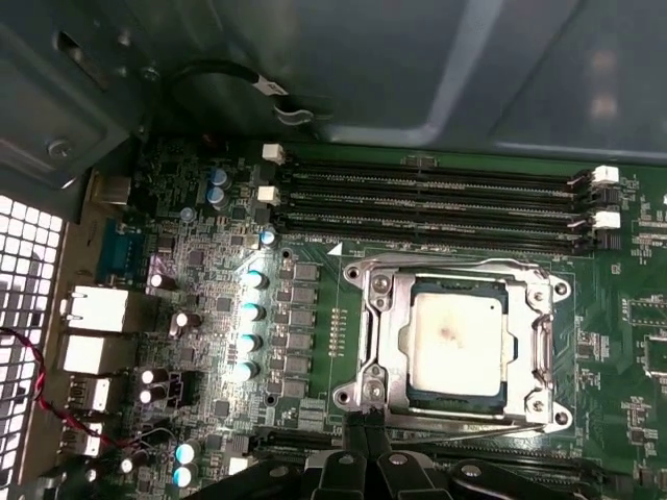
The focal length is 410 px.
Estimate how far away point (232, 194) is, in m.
0.20
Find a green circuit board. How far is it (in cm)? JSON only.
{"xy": [624, 303], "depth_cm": 18.4}
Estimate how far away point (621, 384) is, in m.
0.18
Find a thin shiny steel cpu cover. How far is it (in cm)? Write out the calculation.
Pixel: (390, 314)
Endpoints: (360, 340), (553, 348)
Size in pixels = √((553 - 360)² + (348 - 340)²) = 193 px
Real size ≈ 8.3 cm
Depth = focal length × real size / size in pixels = 410 × 8.3 / 193 = 17.6 cm
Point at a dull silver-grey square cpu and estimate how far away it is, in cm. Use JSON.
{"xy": [458, 338], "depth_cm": 17.7}
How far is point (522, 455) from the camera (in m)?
0.17
